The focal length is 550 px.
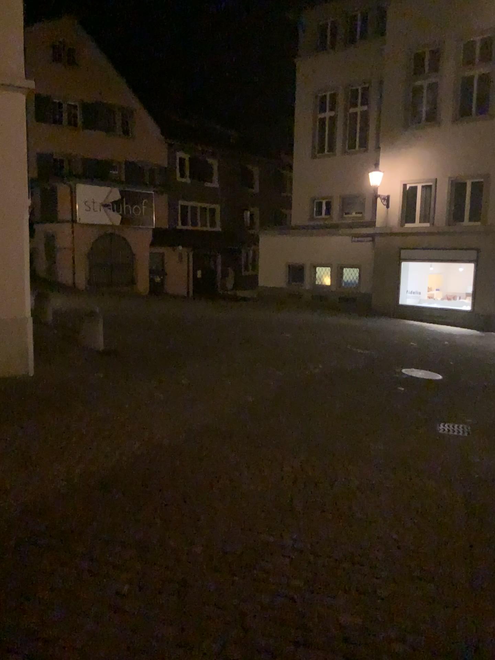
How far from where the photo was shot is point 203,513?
11.9 ft

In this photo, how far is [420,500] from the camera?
417cm

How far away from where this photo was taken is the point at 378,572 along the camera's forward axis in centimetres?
306

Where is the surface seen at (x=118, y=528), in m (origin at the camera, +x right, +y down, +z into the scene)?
(-0.77, 1.24, 3.30)

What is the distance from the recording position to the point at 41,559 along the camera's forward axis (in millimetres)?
2887

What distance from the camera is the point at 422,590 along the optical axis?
9.56 feet

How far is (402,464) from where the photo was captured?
493cm

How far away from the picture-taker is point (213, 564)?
2.99 meters

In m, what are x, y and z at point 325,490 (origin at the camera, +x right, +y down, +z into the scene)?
(0.60, 1.28, 4.21)

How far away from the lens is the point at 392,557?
10.7ft

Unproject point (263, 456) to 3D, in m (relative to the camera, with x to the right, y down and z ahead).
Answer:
(0.14, 1.17, 4.80)

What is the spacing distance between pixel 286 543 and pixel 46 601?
4.59 feet

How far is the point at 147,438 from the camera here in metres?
4.98

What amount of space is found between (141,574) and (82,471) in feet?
4.93
